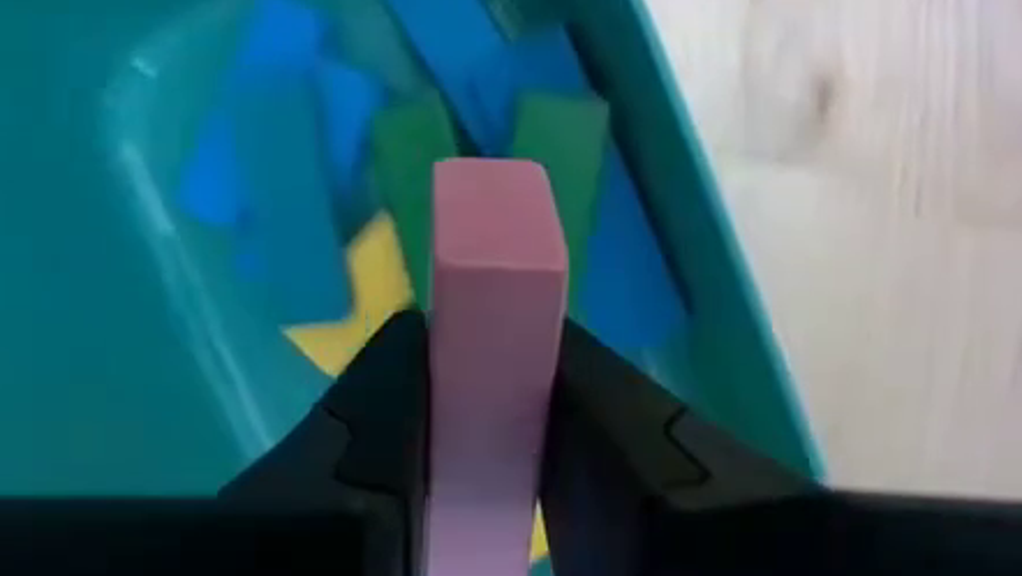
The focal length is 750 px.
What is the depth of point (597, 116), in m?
0.212
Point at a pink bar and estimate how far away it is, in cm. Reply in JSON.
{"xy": [498, 227], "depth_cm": 8.2}
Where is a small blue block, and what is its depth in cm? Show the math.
Location: (435, 3)
Edge pixels: (424, 60), (491, 19)
Size in the image = sqrt((491 - 424)^2 + (60 - 19)^2) = 79 px
Physical size: about 2.4 cm
Depth = focal length * physical size / size in the image = 750 * 2.4 / 79 = 22.8 cm
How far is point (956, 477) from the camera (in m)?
0.229
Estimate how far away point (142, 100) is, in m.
0.256
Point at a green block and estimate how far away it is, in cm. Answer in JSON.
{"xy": [415, 139], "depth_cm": 22.7}
